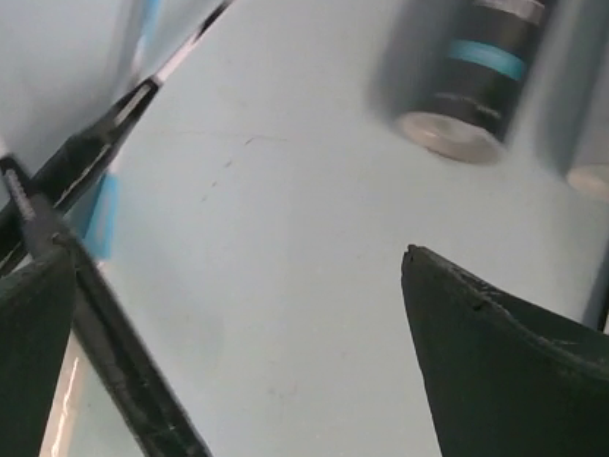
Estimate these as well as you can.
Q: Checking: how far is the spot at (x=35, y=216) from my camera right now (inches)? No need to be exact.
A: about 10 inches
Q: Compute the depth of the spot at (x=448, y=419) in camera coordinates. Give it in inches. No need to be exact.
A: about 5 inches
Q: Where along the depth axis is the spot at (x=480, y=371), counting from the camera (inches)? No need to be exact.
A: about 4 inches
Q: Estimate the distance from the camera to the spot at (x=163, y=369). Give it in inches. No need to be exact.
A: about 13 inches
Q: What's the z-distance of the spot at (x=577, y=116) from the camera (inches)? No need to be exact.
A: about 17 inches
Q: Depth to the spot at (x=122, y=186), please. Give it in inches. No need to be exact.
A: about 13 inches
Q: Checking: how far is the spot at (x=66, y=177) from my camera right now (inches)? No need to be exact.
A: about 11 inches
